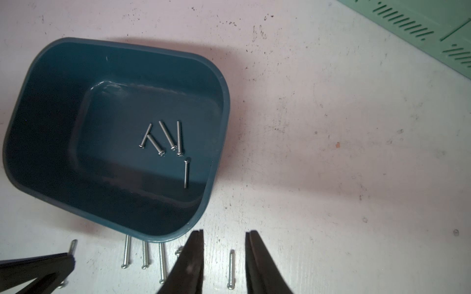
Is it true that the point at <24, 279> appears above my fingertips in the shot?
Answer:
no
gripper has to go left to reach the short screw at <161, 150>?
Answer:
yes
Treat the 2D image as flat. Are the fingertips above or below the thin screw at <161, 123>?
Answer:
below
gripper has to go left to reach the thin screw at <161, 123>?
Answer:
yes
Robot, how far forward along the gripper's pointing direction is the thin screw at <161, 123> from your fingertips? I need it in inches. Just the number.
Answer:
5.9
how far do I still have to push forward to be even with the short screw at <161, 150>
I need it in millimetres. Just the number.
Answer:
127
